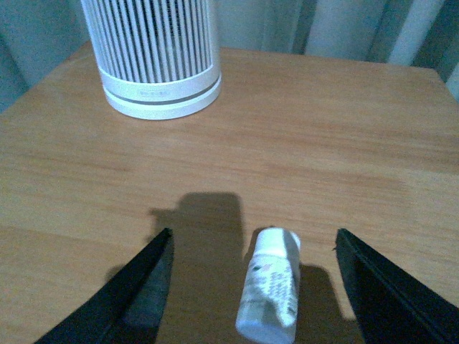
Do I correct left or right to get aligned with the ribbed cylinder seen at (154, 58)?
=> left
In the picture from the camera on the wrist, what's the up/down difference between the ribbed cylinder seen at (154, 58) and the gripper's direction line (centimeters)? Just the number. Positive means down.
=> -3.5
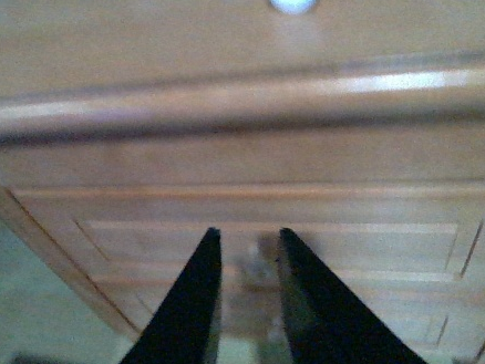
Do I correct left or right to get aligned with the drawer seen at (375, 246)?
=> right
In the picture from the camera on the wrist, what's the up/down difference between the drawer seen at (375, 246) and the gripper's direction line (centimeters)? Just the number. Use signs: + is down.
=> +13.8
